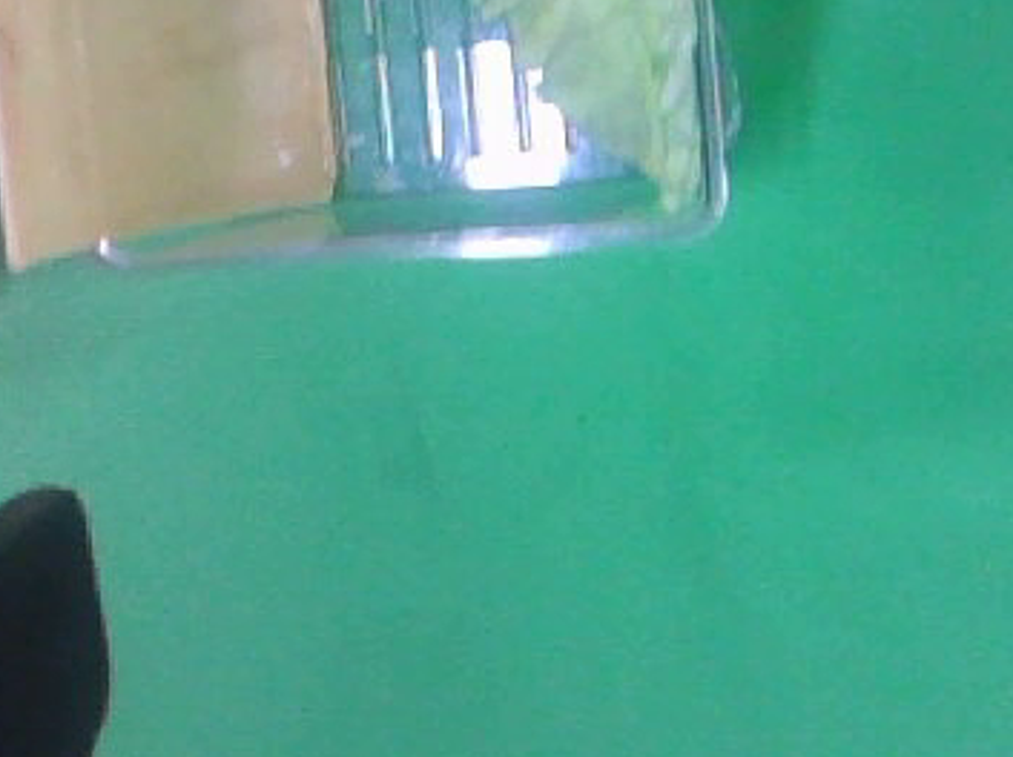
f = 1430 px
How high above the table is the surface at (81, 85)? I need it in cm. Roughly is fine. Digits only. 5
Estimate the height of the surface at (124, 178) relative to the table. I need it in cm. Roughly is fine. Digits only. 4
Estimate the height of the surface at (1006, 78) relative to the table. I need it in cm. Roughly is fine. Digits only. 0
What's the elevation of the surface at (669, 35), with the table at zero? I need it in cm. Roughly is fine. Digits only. 3
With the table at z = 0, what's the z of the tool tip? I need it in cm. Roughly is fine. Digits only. 20
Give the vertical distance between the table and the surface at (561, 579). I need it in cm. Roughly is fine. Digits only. 0
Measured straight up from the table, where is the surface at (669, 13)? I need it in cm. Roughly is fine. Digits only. 3
